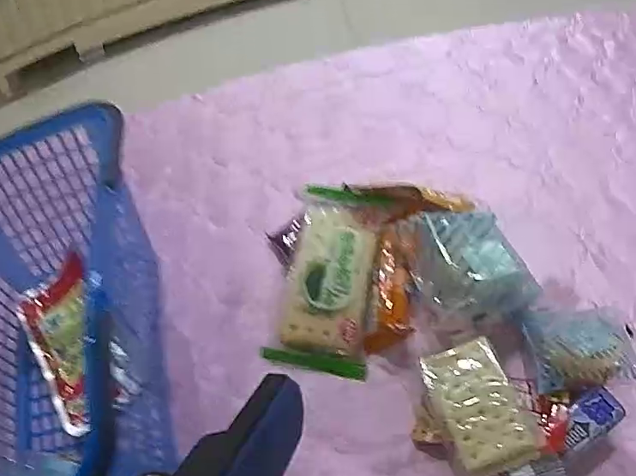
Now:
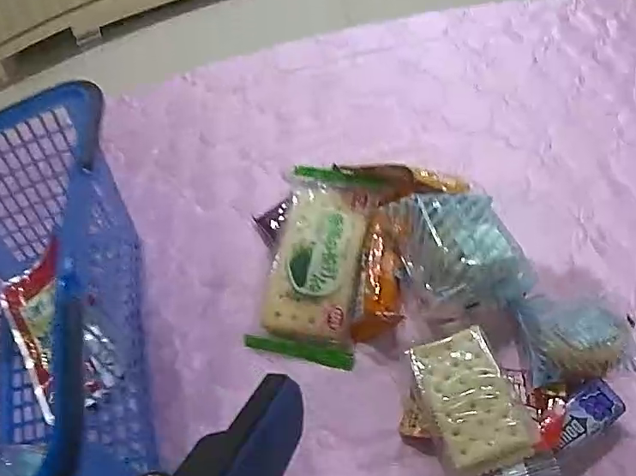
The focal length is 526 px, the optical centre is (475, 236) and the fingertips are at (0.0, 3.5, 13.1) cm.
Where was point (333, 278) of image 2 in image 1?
[347, 293]
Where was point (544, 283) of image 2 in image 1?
[547, 296]
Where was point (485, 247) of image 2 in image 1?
[491, 263]
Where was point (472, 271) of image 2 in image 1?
[479, 286]
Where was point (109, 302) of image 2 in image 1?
[132, 317]
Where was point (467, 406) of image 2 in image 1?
[475, 412]
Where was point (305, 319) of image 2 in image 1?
[320, 332]
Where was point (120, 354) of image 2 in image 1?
[141, 367]
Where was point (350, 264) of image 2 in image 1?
[362, 278]
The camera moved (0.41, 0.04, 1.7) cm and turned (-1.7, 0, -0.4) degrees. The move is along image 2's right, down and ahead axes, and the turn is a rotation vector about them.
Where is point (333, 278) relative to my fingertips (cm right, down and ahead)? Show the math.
Same point in image 1: (347, 293)
Lens distortion: small
Without the rotation = (347, 293) rotated by (1.7, 0, 0.4) degrees = (347, 276)
Disparity in x = 347 - 333 = 14 px
Pixels from centre = 347 - 475 = -128 px
Depth = (focal length × move right - pixels from centre × move ahead) / disparity = (526 × 0.41 - (-128) × 1.7) / 14 = (215.66 - (-217.6)) / 14 = 433.26 / 14 = 30.9 cm
Right of the camera ≈ -8.6 cm
Down from the camera ≈ 2.5 cm
Offset = (right, down, depth) - fingertips = (-8.6, 2.5, 30.9) - (0.0, 3.5, 13.1) = (-8.6, -1.0, 17.8) cm
Between the fingers? no
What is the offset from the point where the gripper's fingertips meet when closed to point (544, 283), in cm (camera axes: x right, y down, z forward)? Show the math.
Same point in image 1: (547, 296)
Lens distortion: small
Without the rotation = (547, 296) rotated by (1.7, 0, 0.4) degrees = (546, 281)
Disparity in x = 546 - 544 = 2 px, too small to triangulate
Depth ≈ 34.2 cm
Right of the camera = (x - centre x) × depth / focal length = (544 - 475) × 34.2 / 526 = 4.5 cm
Down from the camera = (y - centre y) × depth / focal length = (283 - 236) × 34.2 / 526 = 3.1 cm
Offset = (right, down, depth) - fingertips = (4.5, 3.1, 34.2) - (0.0, 3.5, 13.1) = (4.5, -0.4, 21.1) cm
Between the fingers? no
